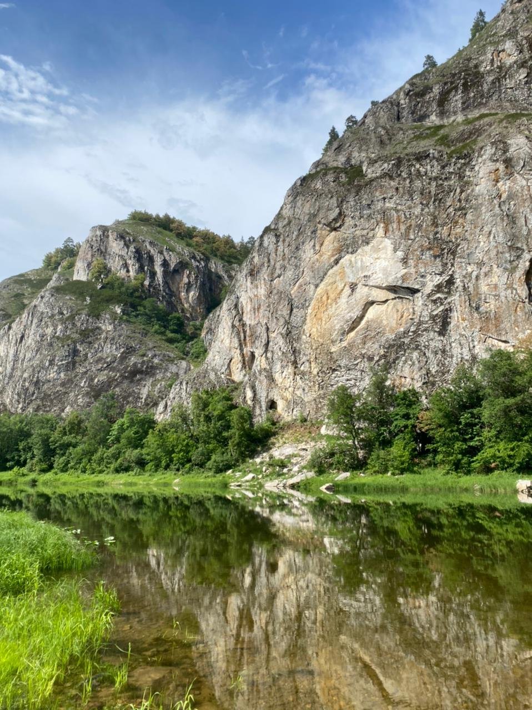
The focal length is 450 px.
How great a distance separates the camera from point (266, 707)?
21.1ft

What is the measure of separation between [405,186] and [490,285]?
68.1ft

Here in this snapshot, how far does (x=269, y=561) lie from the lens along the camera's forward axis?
1522cm

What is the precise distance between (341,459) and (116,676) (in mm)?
42721

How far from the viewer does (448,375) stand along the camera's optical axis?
173ft

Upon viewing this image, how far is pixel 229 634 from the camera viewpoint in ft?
29.7

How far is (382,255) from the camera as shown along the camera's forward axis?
208ft

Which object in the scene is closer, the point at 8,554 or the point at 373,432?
the point at 8,554

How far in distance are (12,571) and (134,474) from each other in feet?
191

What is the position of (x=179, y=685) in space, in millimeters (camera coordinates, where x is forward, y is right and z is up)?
(7117, -1367, -5235)

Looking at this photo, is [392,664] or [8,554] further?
[8,554]

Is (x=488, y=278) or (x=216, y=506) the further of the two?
(x=488, y=278)

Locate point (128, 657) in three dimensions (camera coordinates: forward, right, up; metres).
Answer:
(7.89, -2.41, -5.30)

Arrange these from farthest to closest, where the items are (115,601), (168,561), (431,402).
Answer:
(431,402) > (168,561) > (115,601)

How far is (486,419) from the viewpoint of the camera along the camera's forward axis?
130 feet

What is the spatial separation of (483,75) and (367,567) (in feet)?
277

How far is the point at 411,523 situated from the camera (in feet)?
71.9

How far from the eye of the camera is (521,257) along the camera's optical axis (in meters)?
51.8

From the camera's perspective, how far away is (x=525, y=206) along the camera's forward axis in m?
53.2

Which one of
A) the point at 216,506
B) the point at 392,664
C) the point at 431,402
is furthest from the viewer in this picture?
the point at 431,402

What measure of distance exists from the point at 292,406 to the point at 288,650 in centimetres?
5914

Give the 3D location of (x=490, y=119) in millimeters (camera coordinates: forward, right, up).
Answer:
(63375, 31585, 33228)

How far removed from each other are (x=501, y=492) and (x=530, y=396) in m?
10.9
